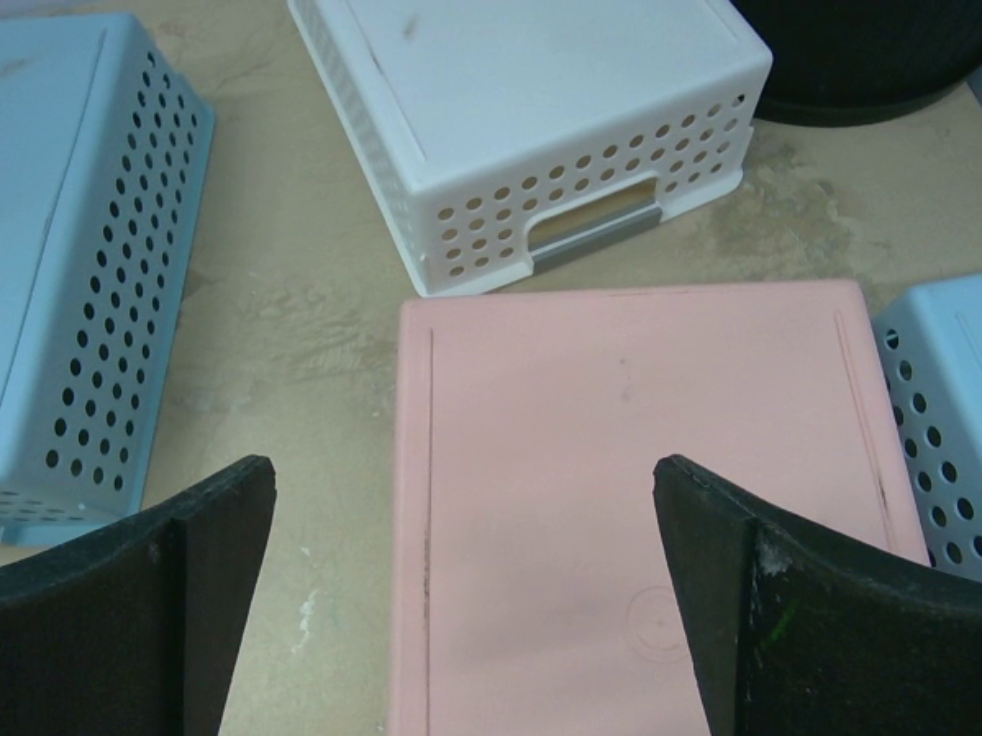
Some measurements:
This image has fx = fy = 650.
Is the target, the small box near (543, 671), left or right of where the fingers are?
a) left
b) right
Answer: b
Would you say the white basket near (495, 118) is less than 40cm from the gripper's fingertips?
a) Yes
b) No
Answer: a
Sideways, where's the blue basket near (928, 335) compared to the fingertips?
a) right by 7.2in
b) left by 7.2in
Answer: a
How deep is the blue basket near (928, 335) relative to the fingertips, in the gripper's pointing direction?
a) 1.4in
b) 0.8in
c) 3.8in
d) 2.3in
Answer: c
